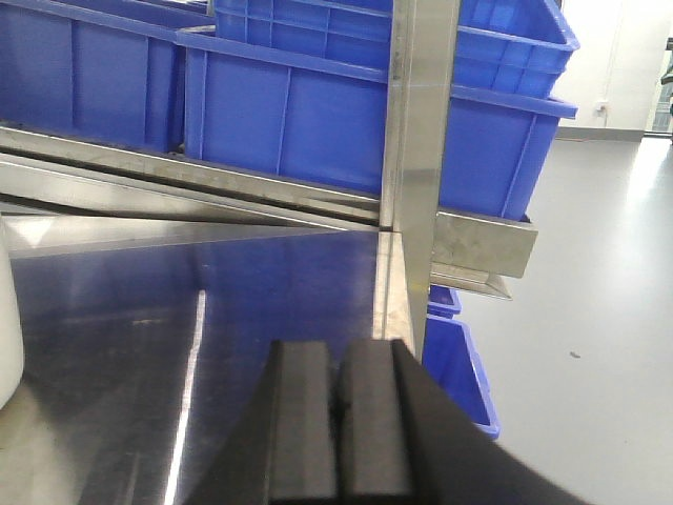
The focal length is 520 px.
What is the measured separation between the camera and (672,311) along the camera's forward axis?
2241 millimetres

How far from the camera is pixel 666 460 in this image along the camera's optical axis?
146.4 centimetres

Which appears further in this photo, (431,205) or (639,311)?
(639,311)

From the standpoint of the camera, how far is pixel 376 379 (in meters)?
0.101

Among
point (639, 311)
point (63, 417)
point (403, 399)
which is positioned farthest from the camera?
point (639, 311)

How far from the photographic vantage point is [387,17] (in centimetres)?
55.8

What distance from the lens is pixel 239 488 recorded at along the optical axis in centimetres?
7.1

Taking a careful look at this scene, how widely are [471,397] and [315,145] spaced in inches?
30.28

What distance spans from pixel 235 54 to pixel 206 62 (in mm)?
40

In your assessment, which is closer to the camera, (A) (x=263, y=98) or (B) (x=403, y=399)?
(B) (x=403, y=399)

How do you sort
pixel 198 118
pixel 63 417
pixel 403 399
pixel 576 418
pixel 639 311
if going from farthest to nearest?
1. pixel 639 311
2. pixel 576 418
3. pixel 198 118
4. pixel 63 417
5. pixel 403 399

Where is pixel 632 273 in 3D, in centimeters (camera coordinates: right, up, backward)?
(145.0, -18.4, -256.9)

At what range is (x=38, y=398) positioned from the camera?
314 mm

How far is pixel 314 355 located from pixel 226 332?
290 mm

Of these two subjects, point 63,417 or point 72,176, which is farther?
point 72,176

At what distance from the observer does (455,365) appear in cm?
129.3

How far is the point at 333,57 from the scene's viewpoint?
1.954 feet

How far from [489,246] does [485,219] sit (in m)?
0.033

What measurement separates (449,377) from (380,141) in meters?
0.866

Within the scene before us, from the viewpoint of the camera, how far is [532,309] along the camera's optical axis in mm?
2227

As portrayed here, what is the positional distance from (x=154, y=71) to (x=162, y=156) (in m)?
0.119

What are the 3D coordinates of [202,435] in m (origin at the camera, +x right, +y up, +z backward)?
(-0.073, -0.109, -0.287)

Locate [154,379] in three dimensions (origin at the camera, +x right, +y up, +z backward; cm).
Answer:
(-11.5, -9.1, -33.2)
